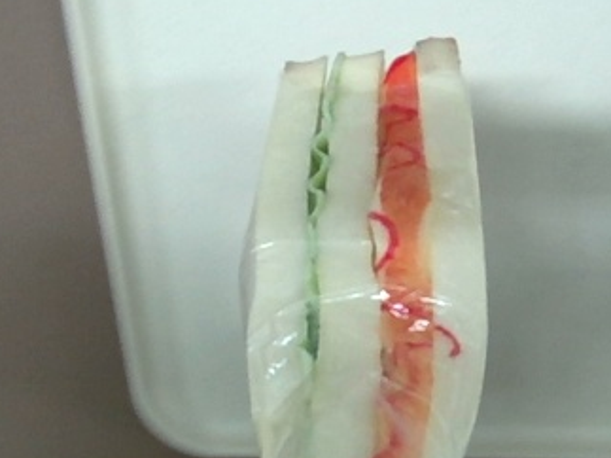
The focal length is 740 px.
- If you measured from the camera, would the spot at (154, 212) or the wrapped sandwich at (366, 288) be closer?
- The wrapped sandwich at (366, 288).
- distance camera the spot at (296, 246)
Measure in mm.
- 158mm.
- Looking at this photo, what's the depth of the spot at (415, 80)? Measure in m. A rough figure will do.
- 0.19m.
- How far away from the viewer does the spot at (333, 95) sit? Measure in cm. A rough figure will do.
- 19cm.
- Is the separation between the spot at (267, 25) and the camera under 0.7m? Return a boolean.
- True
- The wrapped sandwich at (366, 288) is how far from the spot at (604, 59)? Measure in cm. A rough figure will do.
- 17cm.
